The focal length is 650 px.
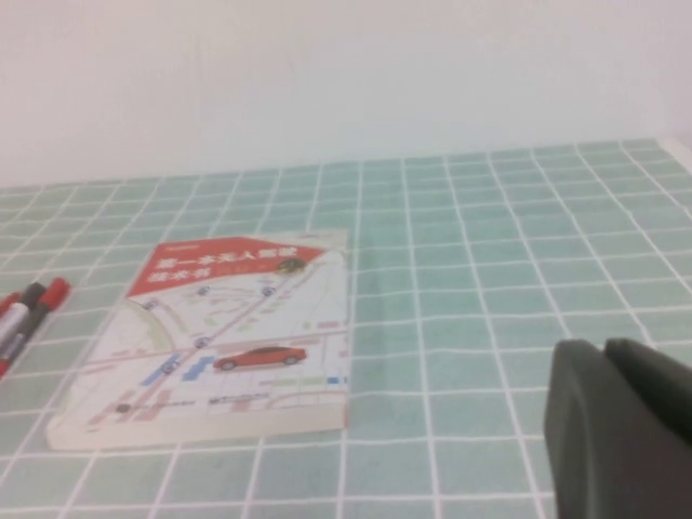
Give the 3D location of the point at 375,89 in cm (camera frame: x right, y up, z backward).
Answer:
(4.3, 20.0, -73.7)

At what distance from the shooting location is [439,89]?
0.733 meters

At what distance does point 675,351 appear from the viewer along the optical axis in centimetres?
40.5

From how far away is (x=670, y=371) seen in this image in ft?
0.322

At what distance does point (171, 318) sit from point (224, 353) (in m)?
0.068

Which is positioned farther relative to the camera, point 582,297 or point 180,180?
point 180,180

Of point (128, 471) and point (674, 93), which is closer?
point (128, 471)

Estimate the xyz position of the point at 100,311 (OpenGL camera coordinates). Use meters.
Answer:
(-0.191, -0.036, -0.530)

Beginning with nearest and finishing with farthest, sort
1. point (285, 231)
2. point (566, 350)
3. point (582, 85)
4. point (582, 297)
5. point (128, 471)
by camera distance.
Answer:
point (566, 350)
point (128, 471)
point (582, 297)
point (285, 231)
point (582, 85)

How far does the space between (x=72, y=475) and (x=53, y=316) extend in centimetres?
19.8

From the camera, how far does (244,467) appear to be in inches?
14.07

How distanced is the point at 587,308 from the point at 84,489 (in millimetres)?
338

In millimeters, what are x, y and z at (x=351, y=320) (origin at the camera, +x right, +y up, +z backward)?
(11, -39, -472)

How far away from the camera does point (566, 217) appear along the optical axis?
58.7cm

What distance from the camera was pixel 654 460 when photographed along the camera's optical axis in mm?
74

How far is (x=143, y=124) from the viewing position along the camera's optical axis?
0.779 meters

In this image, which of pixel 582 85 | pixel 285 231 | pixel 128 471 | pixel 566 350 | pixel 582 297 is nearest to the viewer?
pixel 566 350

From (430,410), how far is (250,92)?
489 mm

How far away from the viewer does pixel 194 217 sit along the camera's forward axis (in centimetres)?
68.3

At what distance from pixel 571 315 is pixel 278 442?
0.723 ft

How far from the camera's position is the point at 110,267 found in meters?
0.600

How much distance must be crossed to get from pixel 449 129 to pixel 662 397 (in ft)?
2.266

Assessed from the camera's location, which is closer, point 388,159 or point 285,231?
point 285,231
